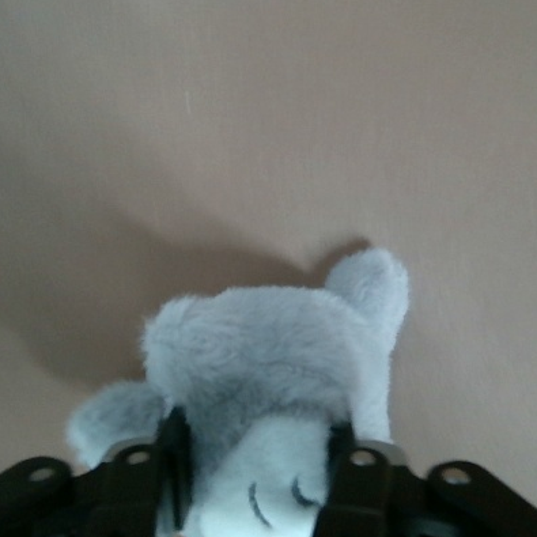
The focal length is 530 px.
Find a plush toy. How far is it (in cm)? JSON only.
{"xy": [267, 367], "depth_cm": 13.6}
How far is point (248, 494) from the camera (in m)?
0.129
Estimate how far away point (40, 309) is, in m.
0.170
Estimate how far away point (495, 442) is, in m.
0.207
